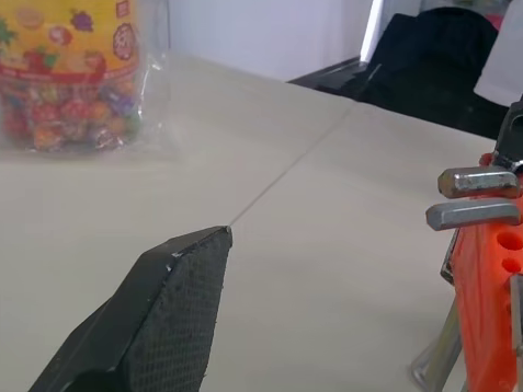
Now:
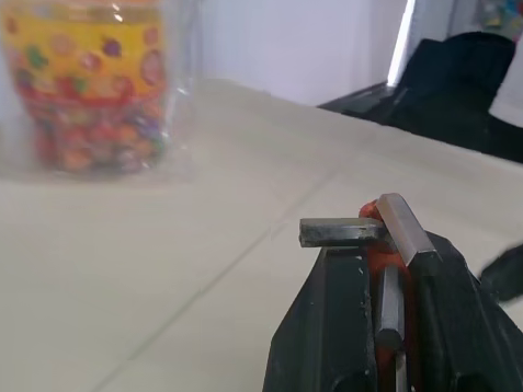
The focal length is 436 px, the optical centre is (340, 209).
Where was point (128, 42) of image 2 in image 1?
[99, 14]
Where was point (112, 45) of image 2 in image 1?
[81, 18]
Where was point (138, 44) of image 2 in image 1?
[109, 17]
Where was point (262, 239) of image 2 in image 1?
[243, 214]
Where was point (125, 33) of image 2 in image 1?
[95, 5]
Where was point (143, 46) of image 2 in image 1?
[114, 19]
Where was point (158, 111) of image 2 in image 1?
[132, 87]
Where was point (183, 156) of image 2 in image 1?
[159, 133]
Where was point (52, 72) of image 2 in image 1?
[19, 46]
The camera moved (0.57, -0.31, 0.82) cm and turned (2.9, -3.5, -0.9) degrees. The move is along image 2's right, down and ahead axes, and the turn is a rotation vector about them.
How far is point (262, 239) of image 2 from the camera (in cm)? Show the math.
Match in image 1: (243, 214)
Lens distortion: small
Corrected for the turn = (243, 214) rotated by (-2.9, 3.5, 0.9) degrees = (270, 235)
Parallax in x = 270 - 262 = 8 px, too small to triangulate
Estimated depth ≈ 38.1 cm
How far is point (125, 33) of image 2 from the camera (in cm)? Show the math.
Match in image 1: (95, 5)
Lens distortion: too large to triangulate
Estimated depth ≈ 37.8 cm
